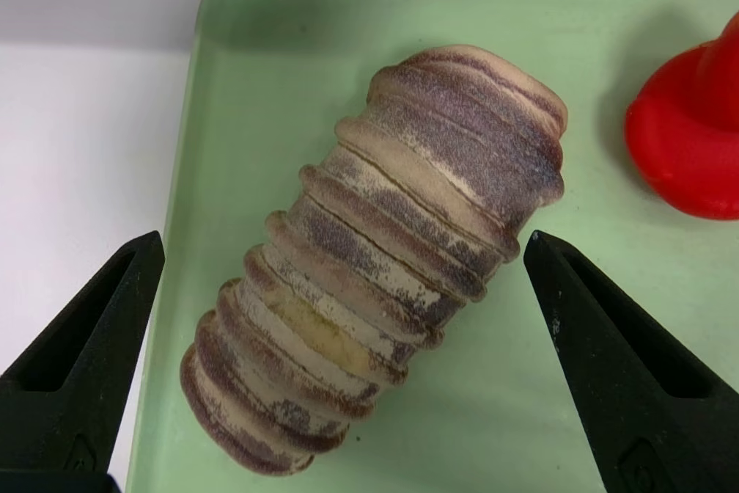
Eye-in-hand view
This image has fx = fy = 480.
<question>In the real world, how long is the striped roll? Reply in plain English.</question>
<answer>My estimate is 0.149 m.</answer>
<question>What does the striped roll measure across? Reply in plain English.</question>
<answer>0.060 m</answer>
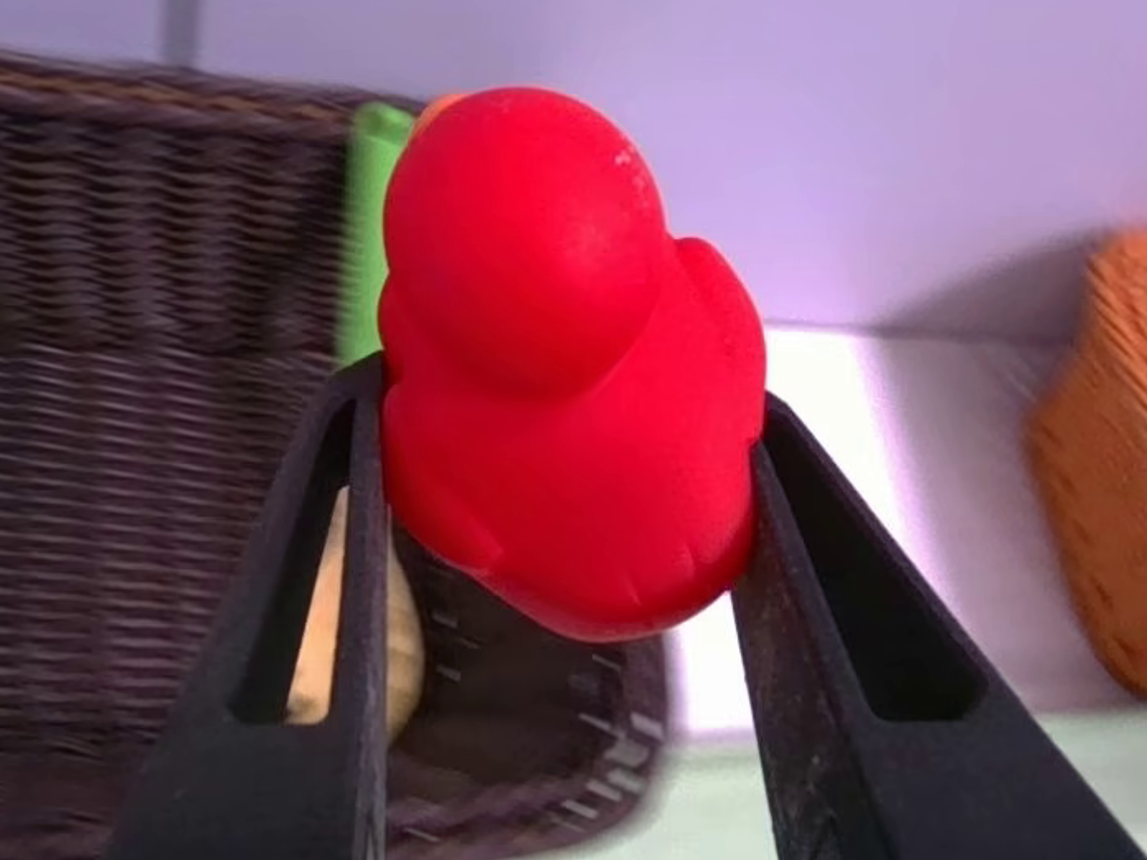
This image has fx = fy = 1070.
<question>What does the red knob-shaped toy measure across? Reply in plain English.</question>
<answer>0.038 m</answer>
